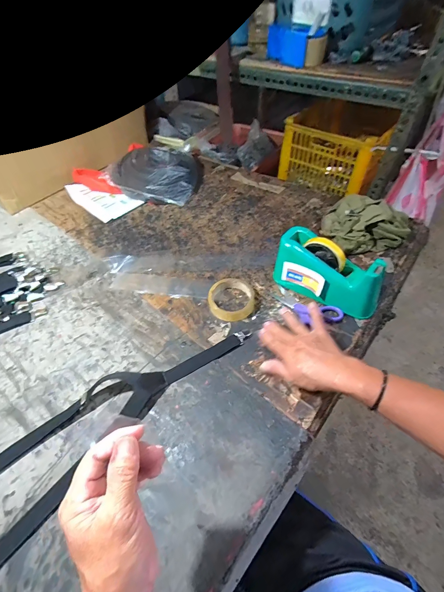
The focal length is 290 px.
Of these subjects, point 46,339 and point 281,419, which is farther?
point 46,339

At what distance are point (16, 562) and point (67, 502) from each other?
24.9 cm

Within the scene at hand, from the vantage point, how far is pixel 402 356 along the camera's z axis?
1362mm

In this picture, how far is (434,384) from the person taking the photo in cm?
124.9

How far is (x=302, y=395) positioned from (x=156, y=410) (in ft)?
0.773

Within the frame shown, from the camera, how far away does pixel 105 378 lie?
47.1 centimetres

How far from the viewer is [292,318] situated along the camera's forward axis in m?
0.516

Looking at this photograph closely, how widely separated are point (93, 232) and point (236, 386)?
57.1 centimetres

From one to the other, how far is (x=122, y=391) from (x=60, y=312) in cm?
24.8

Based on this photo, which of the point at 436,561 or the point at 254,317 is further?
the point at 436,561

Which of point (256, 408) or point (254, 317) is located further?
point (254, 317)

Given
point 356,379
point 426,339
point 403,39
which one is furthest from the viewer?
point 426,339

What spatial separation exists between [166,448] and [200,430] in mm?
55

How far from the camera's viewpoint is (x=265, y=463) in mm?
399

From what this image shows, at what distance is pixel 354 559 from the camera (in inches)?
15.81

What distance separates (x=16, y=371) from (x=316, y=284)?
0.573 metres

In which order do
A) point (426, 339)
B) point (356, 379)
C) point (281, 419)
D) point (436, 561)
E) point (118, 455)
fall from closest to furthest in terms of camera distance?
point (118, 455)
point (356, 379)
point (281, 419)
point (436, 561)
point (426, 339)

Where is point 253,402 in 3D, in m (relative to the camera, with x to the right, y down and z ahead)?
(0.051, 0.170, 0.459)

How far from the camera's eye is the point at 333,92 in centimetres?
63.5

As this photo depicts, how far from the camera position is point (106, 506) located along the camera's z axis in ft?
0.725

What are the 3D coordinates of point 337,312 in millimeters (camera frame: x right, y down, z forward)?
(217, 31, 544)

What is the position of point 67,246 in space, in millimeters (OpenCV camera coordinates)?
(-400, -129, 747)

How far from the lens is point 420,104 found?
0.549 m
